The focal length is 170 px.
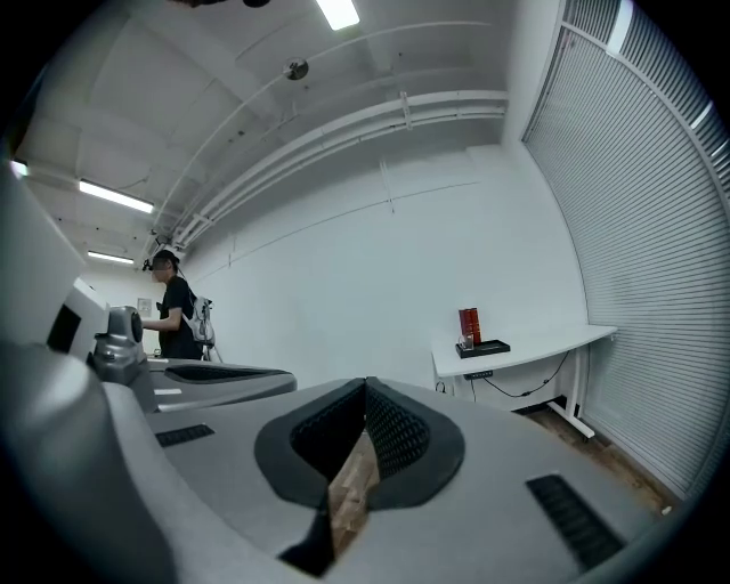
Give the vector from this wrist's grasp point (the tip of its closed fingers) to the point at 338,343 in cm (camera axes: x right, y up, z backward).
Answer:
(-24.3, -41.6, -142.1)

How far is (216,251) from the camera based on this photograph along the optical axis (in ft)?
7.71

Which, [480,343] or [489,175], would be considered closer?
[480,343]

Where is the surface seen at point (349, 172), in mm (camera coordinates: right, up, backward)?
(-175, 1321, -1671)

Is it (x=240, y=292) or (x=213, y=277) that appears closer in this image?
(x=240, y=292)

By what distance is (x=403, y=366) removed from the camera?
133.7 centimetres

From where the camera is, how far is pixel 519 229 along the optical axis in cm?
112.6

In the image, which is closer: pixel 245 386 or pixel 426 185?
pixel 245 386

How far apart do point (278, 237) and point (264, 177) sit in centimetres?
71.2

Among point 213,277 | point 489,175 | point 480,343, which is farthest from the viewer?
point 213,277

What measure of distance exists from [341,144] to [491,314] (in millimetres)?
2000

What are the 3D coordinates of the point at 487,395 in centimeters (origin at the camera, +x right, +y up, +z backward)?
(95.7, -80.5, -106.6)

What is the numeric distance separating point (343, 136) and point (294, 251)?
125.8cm

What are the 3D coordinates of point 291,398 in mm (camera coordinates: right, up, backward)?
(-36, -52, -73)

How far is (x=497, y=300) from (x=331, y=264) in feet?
4.86

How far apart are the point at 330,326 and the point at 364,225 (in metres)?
1.00

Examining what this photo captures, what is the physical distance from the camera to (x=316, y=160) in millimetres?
1445

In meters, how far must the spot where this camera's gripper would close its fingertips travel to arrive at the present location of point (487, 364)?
0.89

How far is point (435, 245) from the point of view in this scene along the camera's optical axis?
1346 millimetres

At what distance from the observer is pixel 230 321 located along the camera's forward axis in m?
2.05

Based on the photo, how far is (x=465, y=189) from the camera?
4.238 ft

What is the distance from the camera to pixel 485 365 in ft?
2.27

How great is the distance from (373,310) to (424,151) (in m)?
1.72

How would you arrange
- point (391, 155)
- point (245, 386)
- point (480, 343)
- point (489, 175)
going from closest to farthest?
1. point (245, 386)
2. point (480, 343)
3. point (489, 175)
4. point (391, 155)

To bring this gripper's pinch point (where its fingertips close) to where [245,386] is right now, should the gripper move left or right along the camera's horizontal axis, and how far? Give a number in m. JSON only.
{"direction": "left", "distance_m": 0.065}

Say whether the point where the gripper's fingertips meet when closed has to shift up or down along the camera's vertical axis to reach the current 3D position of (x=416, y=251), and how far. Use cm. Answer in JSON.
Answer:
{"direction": "up", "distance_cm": 39.8}

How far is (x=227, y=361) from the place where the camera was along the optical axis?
6.685 feet
